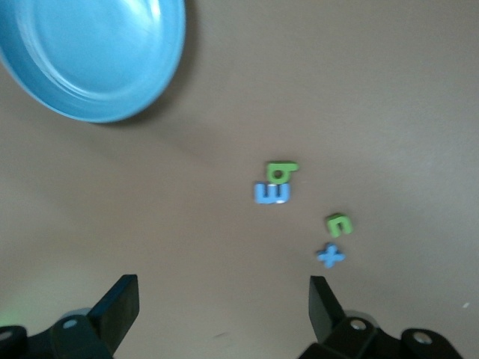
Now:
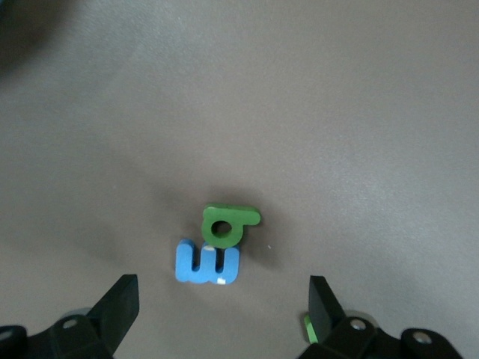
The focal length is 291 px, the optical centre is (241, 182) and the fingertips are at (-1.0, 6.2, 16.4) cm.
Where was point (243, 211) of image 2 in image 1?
[289, 163]
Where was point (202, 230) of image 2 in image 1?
[267, 176]
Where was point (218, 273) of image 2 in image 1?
[278, 197]
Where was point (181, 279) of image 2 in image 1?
[258, 202]
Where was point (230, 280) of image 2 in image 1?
[285, 200]
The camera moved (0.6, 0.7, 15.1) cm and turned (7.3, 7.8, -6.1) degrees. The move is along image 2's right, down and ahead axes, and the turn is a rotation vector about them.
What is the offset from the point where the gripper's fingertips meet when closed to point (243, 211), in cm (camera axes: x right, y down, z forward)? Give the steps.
Match in image 1: (289, 163)
Lens distortion: small
Corrected for the turn = (289, 163) rotated by (-7.3, -7.8, 6.1) degrees = (249, 203)
Disparity in y = 203 - 211 = -8 px, too small to triangulate
Depth by eye ~ 16.2 cm
Right of the camera = (x - centre x) * depth / focal length = (243 - 241) * 16.2 / 291 = 0.1 cm
Down from the camera = (y - centre y) * depth / focal length = (211 - 182) * 16.2 / 291 = 1.6 cm
From the fingertips = (right, down, depth) - fingertips = (0.1, 1.6, 16.2) - (-1.0, 6.2, 16.4) = (1.1, -4.6, -0.2) cm
Between the fingers? no
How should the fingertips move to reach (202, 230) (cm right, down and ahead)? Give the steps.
Match in image 1: (267, 176)
Lens distortion: small
Corrected for the turn = (267, 176) rotated by (-7.3, -7.8, 6.1) degrees = (226, 214)
Disparity in x = 226 - 202 = 24 px
Pixels from centre = 226 - 241 = -15 px
Depth = (focal length * move right - pixels from centre * move ahead) / disparity = (291 * 0.6 - (-15) * 15.1) / 24 = (174.6 - (-226.5)) / 24 = 401.1 / 24 = 16.7 cm
Right of the camera = (x - centre x) * depth / focal length = (202 - 241) * 16.7 / 291 = -2.2 cm
Down from the camera = (y - centre y) * depth / focal length = (230 - 182) * 16.7 / 291 = 2.8 cm
From the fingertips = (right, down, depth) - fingertips = (-2.2, 2.8, 16.7) - (-1.0, 6.2, 16.4) = (-1.2, -3.4, 0.3) cm
Between the fingers? no
